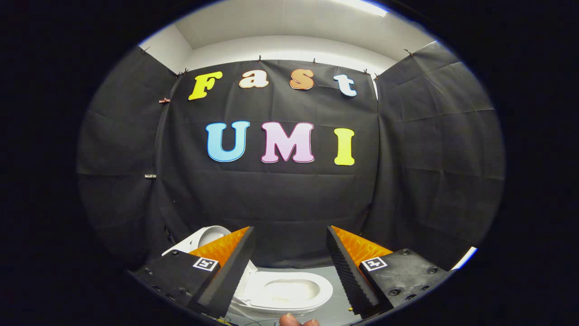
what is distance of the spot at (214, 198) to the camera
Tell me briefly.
Roughly 35.5 in.
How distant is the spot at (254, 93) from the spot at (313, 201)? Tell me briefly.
Around 39.6 in, point to point.
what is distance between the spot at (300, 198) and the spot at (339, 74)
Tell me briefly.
Estimated: 48.8 in.
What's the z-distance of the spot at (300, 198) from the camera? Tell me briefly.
Depth: 37.9 in.
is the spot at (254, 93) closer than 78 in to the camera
Yes.
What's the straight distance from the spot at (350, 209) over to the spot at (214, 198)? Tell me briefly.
Roughly 38.8 in.
